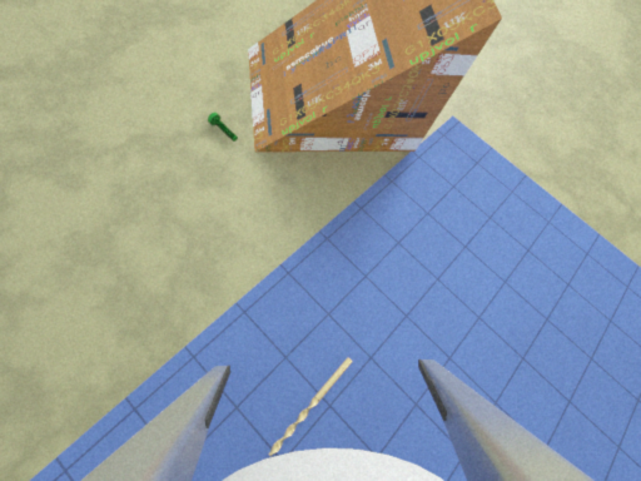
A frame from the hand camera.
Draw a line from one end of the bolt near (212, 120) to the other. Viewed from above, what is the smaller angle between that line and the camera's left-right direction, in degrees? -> 44 deg
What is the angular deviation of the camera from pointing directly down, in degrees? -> 25 deg
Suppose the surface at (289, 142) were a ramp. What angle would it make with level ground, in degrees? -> 90 deg
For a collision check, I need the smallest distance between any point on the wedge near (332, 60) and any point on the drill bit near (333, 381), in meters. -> 0.15 m
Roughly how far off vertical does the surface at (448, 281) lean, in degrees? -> 90 deg
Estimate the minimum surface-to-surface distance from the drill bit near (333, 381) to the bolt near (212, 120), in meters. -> 0.17 m
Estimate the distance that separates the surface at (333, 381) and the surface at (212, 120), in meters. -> 0.19 m
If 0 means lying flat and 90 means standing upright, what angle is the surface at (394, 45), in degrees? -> 40 deg
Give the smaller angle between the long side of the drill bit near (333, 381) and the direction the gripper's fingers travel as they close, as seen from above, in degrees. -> 45 deg
